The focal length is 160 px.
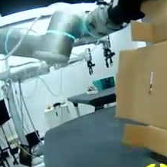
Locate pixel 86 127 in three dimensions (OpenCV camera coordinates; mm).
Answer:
(5, 150, 548)

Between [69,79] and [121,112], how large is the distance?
2799 millimetres

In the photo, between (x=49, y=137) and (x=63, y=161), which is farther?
(x=49, y=137)

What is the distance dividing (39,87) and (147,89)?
9.379 feet

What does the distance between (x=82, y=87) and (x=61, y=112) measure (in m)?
0.655

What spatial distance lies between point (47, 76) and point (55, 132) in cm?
250.1

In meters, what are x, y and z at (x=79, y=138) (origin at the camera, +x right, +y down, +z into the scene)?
(-0.017, 0.156, 0.457)

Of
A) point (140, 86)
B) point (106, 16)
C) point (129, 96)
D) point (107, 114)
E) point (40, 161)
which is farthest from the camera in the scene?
point (40, 161)

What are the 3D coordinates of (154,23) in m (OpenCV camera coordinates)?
(0.113, -0.108, 0.247)

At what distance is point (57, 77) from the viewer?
304.6 cm

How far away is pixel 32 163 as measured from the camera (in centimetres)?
145.3

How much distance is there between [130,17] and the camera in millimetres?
334

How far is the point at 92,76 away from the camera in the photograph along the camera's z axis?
3.226 metres

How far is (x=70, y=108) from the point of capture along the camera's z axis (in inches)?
114.52

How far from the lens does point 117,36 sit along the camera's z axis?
3601mm

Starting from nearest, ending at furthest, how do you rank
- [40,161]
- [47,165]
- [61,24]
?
[47,165]
[61,24]
[40,161]

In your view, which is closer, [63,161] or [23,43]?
[63,161]

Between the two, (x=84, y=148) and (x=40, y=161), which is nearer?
(x=84, y=148)

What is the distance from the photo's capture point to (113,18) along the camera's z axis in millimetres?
367

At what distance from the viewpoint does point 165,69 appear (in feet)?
0.670

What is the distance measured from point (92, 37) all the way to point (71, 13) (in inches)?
4.49

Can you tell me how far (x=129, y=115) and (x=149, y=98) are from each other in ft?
0.231

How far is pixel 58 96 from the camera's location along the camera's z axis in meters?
3.006
